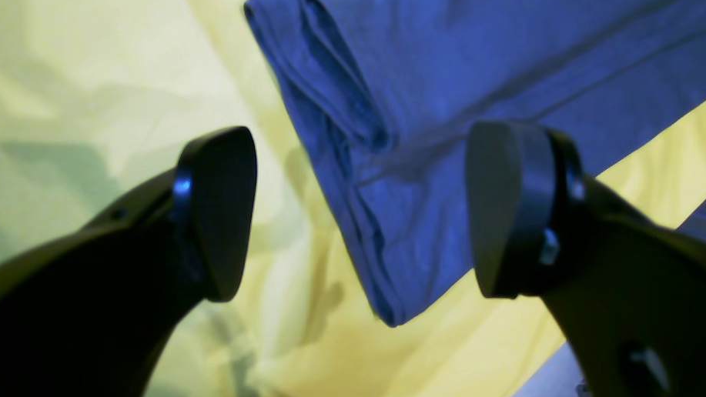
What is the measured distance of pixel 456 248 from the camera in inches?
8.58

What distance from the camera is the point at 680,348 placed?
59 mm

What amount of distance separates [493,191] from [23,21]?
0.159 meters

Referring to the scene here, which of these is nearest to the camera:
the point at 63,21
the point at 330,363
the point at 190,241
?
the point at 190,241

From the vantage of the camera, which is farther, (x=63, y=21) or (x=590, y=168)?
(x=590, y=168)

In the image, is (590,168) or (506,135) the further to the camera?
(590,168)

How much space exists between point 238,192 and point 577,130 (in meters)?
0.222

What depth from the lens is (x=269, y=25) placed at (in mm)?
163

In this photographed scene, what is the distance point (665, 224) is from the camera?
316mm

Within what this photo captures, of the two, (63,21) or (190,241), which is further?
(63,21)

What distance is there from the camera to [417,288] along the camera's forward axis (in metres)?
0.210

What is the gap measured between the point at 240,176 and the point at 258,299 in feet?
0.325

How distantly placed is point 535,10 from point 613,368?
0.654 feet

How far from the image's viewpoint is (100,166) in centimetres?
15.7

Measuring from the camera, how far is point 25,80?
0.143 metres

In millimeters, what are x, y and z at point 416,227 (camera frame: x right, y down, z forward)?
(32, 14, 206)

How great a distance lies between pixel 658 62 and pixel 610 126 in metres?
0.062

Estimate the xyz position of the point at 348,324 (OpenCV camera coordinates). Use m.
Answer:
(-0.002, 0.062, 0.211)

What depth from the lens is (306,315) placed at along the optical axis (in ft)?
0.659

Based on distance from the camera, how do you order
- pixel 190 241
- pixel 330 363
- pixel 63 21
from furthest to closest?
pixel 330 363 → pixel 63 21 → pixel 190 241

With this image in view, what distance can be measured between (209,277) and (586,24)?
0.812ft

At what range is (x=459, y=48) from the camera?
0.198m

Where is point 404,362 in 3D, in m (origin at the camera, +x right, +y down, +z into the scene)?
(0.028, 0.088, 0.229)
